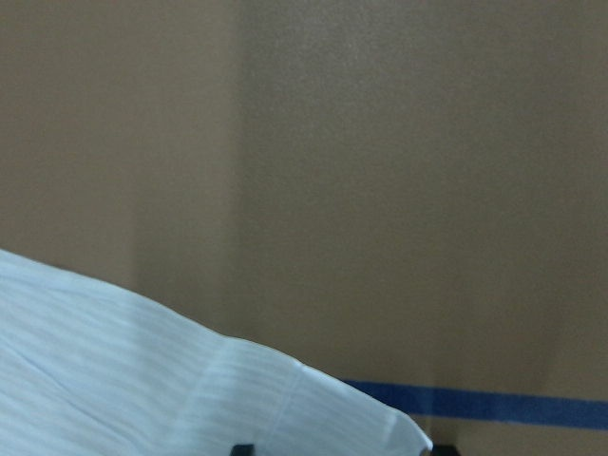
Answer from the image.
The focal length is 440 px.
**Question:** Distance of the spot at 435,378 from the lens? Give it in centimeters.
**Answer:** I'd say 14.9 centimeters.

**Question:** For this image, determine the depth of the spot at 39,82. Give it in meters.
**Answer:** 0.151 meters.

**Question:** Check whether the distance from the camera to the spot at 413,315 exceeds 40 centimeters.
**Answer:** no

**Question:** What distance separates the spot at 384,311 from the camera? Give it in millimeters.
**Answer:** The spot at 384,311 sits about 149 millimeters away.

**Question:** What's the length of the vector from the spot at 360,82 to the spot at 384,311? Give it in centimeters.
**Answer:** Straight line: 7.7 centimeters.

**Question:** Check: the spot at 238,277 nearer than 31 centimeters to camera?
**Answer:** yes

